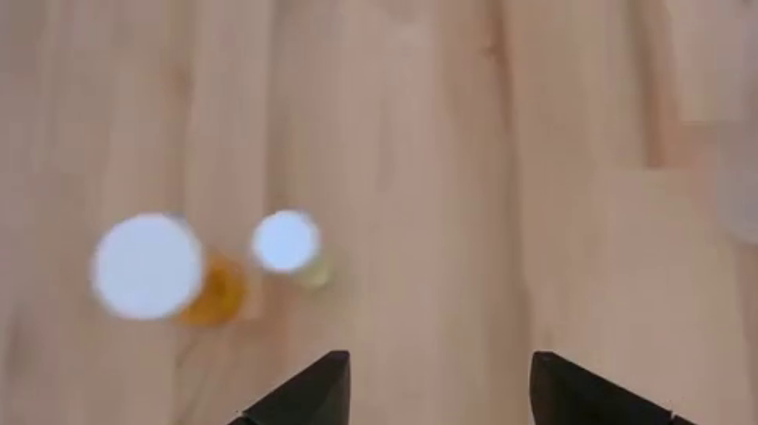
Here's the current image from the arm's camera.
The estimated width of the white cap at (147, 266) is 5 cm.
